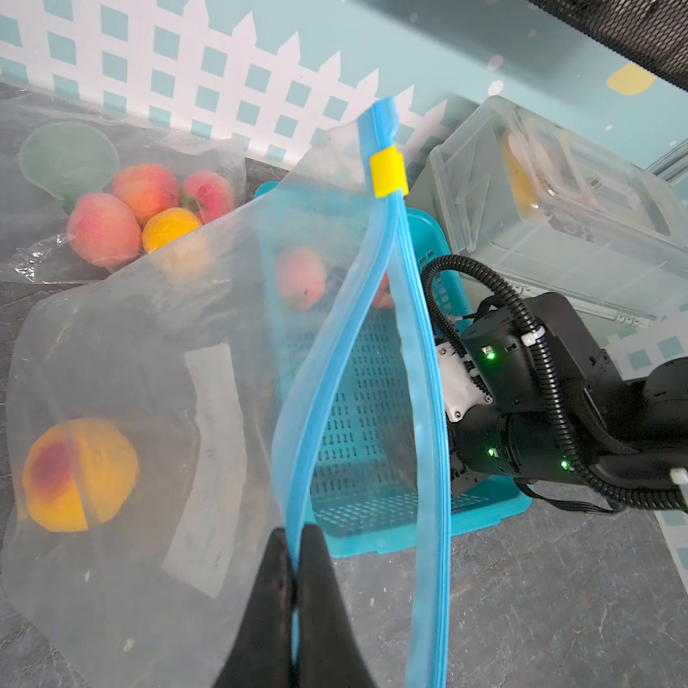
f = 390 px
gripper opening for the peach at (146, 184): 0.060 m
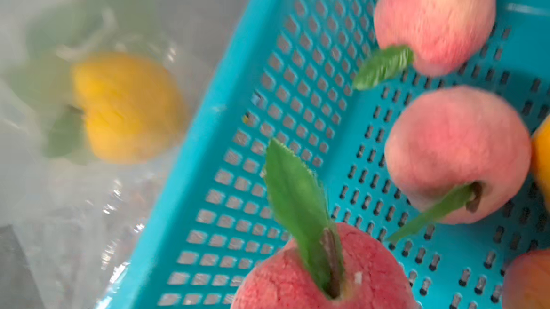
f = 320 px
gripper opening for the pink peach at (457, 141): 0.065 m
